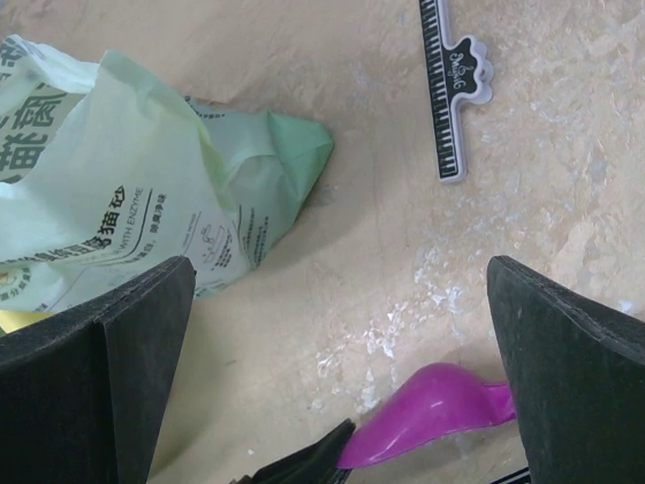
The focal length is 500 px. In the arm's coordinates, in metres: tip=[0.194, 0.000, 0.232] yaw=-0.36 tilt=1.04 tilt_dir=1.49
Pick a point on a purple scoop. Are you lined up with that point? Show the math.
Purple scoop: pixel (441, 403)
Where the gripper would land if lowered vertically: (479, 261)
Offset right in the picture ≈ -0.014 m
Offset up in the picture ≈ -0.085 m
Picture right, in the arm's axes = (cos(yaw), sin(yaw)) = (cos(-0.36), sin(-0.36)) = (0.936, -0.352)
Picture up, in the arm's axes = (-sin(yaw), cos(yaw)) = (0.352, 0.936)
Move = offset right · picture right + offset up · picture up = -0.014 · (0.936, -0.352) + (-0.085) · (0.352, 0.936) = (-0.043, -0.075) m
Goal = tip + move = (0.194, 0.000) + (-0.043, -0.075) = (0.151, -0.075) m
Length of the move = √((-0.043)² + (-0.075)²) = 0.086 m
Lined up (within 0.02 m)? 0.086 ≥ 0.02, so no
